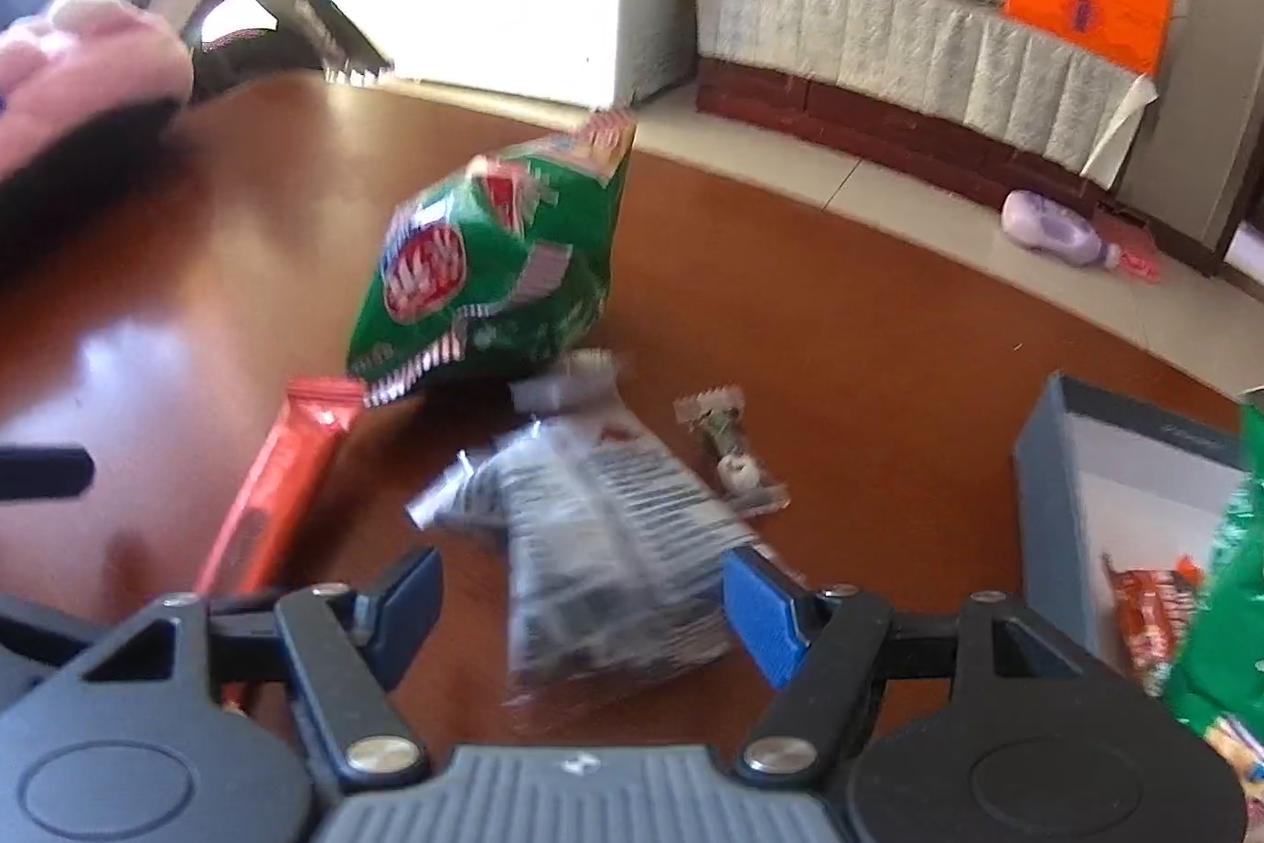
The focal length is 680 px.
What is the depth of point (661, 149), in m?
1.61
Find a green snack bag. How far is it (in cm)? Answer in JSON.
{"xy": [493, 266], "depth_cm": 20.9}
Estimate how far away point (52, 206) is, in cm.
37.2
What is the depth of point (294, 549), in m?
0.20
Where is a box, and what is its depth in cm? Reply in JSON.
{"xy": [1133, 480], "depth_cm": 21.3}
